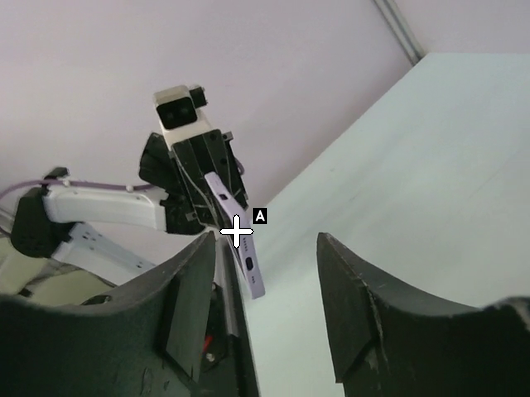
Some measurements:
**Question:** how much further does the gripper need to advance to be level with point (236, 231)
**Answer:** About 43 mm

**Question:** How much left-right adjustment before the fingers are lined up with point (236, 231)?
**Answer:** 21 mm to the left

